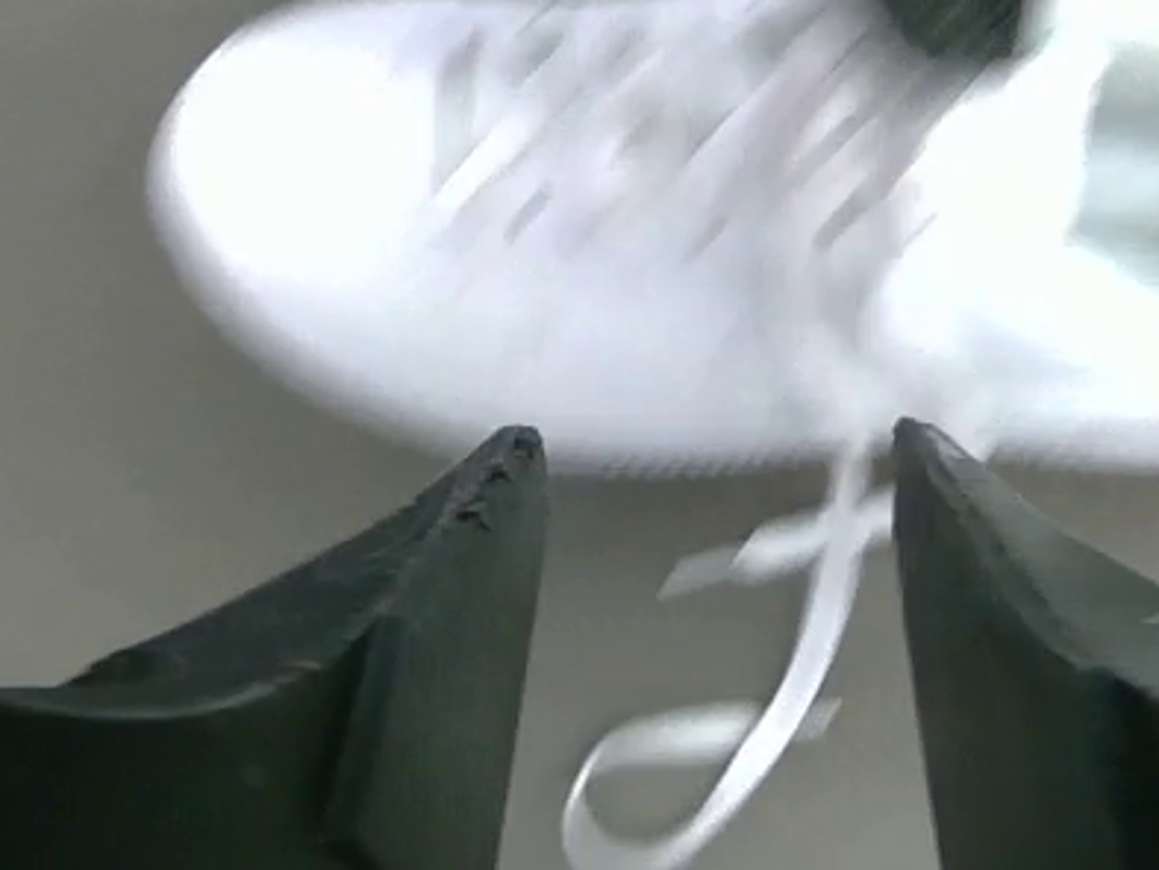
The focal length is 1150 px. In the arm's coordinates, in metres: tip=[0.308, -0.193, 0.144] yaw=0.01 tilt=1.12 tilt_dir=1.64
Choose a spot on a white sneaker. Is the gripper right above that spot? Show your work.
White sneaker: at (654, 218)
Going straight down, the gripper lands at: (782, 520)
Error right in the picture ≈ -0.017 m
Error up in the picture ≈ 0.047 m
Picture right, in the arm's axes = (cos(yaw), sin(yaw)) = (cos(0.01), sin(0.01)) = (1.000, 0.010)
Picture up, in the arm's axes = (-sin(yaw), cos(yaw)) = (-0.010, 1.000)
Move = error right × picture right + error up × picture up = -0.017 × (1.000, 0.010) + 0.047 × (-0.010, 1.000) = (-0.017, 0.047) m
New position = tip + move = (0.308, -0.193) + (-0.017, 0.047) = (0.291, -0.146) m
Distance to move = √((-0.017)² + 0.047²) = 0.050 m
Lined up (within 0.02 m)? 0.050 ≥ 0.02, so no
